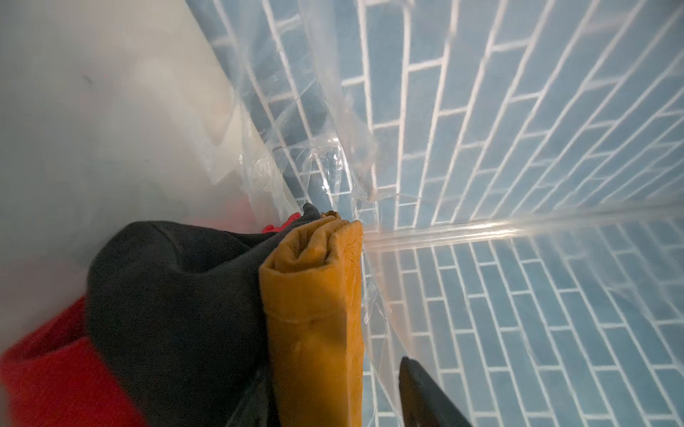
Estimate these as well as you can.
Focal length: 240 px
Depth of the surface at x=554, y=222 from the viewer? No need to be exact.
Approx. 508 millimeters.
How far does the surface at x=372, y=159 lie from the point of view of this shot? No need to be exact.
Approx. 364 millimeters.
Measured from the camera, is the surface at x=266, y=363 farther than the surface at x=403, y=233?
Nope.
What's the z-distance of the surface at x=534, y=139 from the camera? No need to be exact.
Approx. 339 millimeters.
